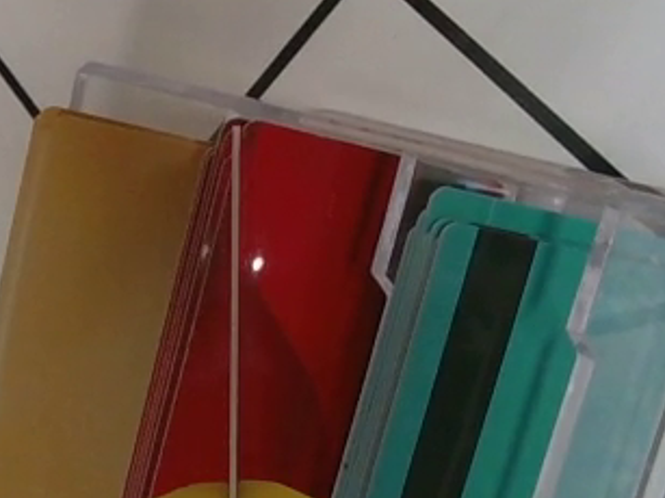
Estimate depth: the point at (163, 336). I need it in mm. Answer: Approx. 157 mm
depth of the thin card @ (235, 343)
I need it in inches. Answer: Approx. 5.8 in
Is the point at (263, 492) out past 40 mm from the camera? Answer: Yes
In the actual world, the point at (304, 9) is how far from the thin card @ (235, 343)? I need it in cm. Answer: Approx. 10.1 cm
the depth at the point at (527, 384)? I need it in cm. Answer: Approx. 15.1 cm
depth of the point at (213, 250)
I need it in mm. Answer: Approx. 154 mm
